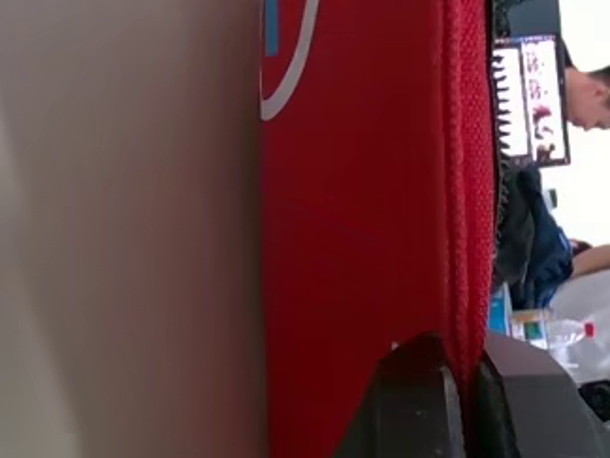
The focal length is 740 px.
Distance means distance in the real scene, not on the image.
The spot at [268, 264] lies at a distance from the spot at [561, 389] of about 78 mm.
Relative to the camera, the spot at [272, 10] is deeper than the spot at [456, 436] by 69 mm.
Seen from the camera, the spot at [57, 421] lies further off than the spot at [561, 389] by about 31 mm.
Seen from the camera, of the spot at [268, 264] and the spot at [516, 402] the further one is the spot at [268, 264].
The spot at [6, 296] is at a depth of 97 mm.
